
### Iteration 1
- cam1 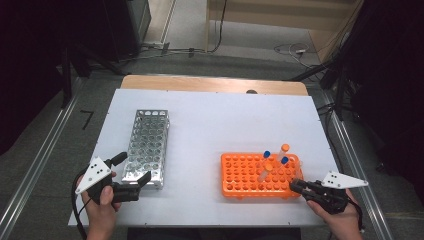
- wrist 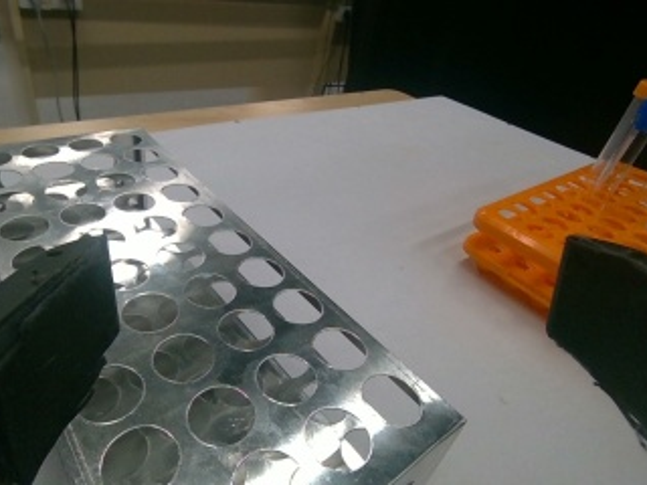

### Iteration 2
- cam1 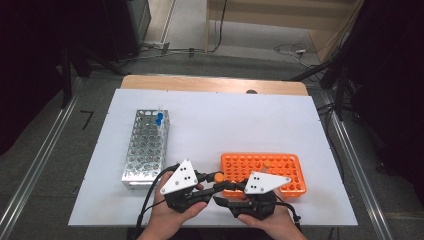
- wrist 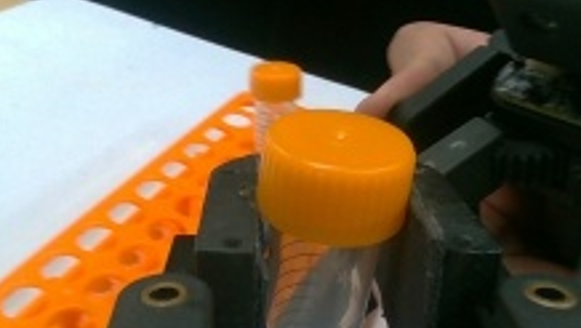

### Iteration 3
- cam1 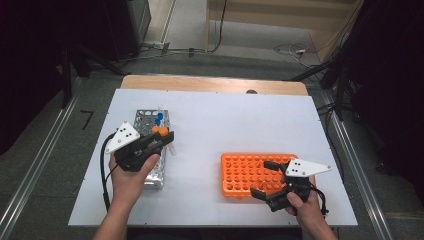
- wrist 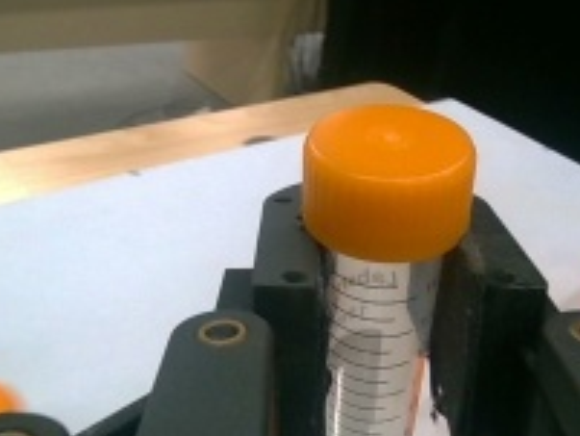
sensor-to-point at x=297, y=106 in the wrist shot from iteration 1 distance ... 646 mm
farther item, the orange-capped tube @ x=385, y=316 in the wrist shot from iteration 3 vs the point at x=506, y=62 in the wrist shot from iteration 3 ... the point at x=506, y=62 in the wrist shot from iteration 3
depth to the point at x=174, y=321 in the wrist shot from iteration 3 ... 345 mm
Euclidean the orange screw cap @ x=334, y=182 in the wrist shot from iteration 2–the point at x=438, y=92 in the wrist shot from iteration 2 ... 87 mm
